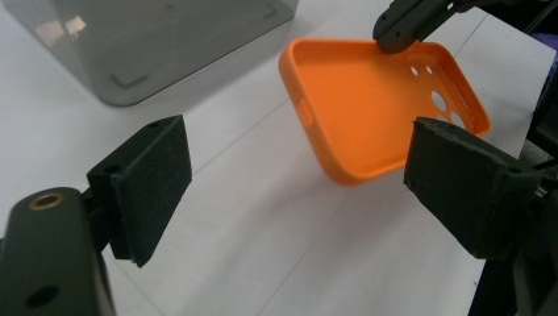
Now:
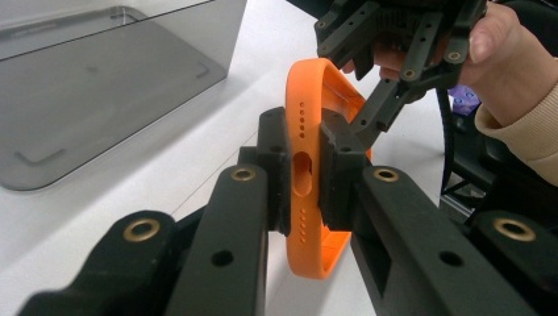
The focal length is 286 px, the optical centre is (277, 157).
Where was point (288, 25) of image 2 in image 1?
out of view
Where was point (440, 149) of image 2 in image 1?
[530, 107]
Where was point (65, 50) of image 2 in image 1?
out of view
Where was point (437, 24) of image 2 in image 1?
out of view
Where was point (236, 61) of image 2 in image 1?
[304, 3]
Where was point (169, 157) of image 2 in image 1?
[235, 90]
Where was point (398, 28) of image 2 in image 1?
out of view
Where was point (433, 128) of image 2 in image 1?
[525, 83]
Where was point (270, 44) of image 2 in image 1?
out of view
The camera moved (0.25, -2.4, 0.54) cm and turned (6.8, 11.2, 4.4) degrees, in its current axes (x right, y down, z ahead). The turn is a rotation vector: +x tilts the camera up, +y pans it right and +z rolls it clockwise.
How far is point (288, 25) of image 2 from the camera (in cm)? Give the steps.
Match in image 1: out of view, so can't triangulate
Depth ≈ 45.9 cm
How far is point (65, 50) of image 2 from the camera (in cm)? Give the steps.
Match in image 1: out of view, so can't triangulate
Depth ≈ 13.8 cm
